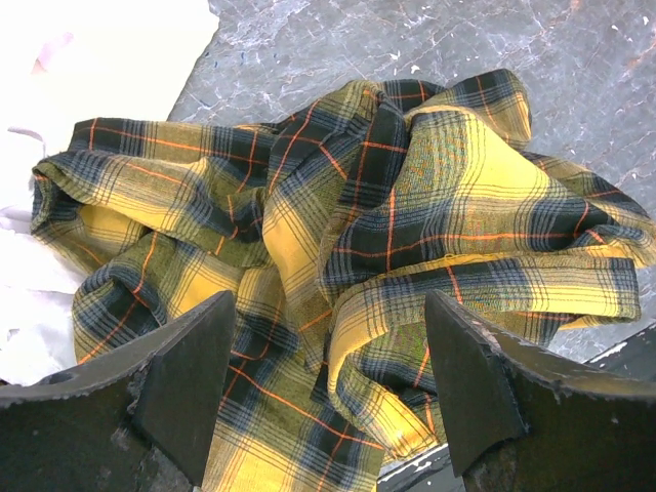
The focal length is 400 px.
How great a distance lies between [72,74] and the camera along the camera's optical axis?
350mm

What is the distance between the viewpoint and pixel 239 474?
0.931ft

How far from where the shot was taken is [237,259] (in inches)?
12.57

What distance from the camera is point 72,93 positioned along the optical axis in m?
0.35

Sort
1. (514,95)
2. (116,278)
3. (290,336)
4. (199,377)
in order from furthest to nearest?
(514,95), (290,336), (116,278), (199,377)

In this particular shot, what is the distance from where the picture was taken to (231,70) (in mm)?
390

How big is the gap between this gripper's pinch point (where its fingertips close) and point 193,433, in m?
0.07

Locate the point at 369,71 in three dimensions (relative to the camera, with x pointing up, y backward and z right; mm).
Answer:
(181, -413, 36)

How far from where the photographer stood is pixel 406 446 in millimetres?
238

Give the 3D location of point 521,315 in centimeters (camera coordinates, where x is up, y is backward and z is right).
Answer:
(-4.6, -26.2, 12.3)

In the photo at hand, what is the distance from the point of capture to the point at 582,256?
8.68 inches

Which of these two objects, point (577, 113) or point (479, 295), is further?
point (577, 113)

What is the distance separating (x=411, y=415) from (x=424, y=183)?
0.14m

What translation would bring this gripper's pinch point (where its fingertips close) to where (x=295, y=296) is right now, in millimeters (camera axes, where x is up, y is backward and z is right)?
(-15, -118, -23)

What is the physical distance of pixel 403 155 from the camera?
229 millimetres

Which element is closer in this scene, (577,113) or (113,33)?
(113,33)

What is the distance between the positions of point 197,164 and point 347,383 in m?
0.20

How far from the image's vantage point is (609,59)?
467mm

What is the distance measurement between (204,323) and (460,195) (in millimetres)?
156

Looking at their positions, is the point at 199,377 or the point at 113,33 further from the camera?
the point at 113,33

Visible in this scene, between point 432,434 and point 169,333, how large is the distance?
0.636 ft

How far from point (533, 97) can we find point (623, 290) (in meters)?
0.30

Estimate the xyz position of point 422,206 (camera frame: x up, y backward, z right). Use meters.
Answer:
(0.020, -0.207, 0.046)

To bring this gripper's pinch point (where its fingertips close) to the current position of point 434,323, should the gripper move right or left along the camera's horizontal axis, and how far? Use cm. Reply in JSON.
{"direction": "right", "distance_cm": 3.5}

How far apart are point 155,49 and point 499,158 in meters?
0.33

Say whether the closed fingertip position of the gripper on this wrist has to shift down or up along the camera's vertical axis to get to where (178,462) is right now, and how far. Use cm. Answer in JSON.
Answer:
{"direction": "down", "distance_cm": 3.2}

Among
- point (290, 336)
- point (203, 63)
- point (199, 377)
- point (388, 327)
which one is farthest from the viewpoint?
point (203, 63)
